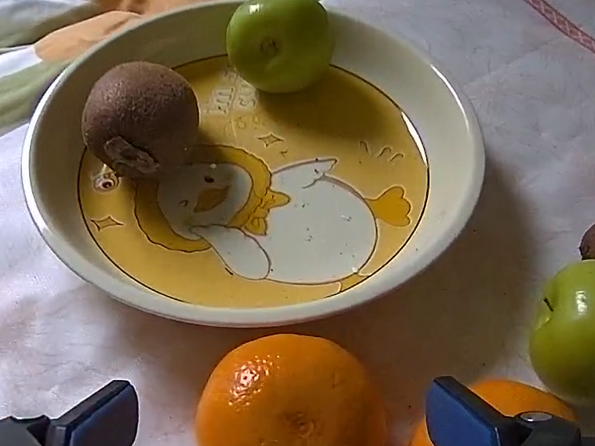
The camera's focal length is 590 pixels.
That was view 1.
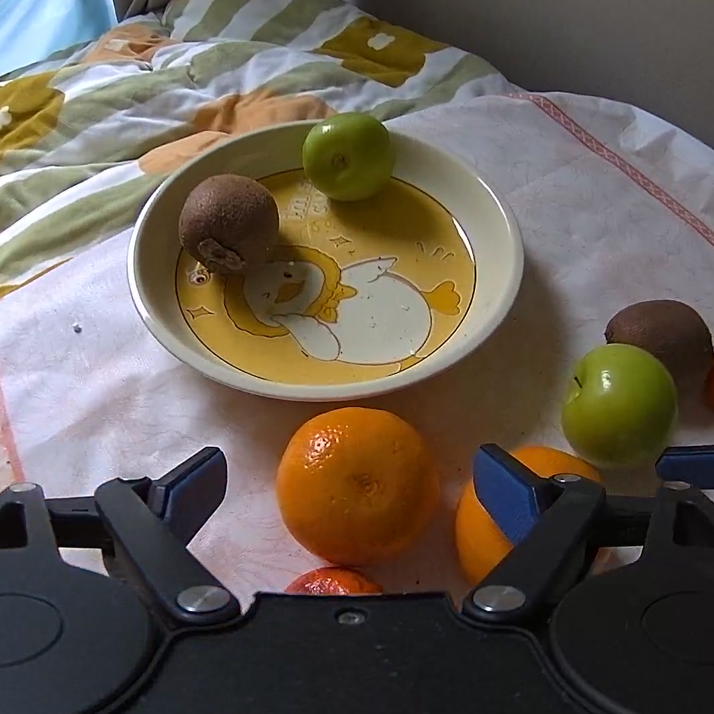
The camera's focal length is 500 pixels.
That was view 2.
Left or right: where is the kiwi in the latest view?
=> left
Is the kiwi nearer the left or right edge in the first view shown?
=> left
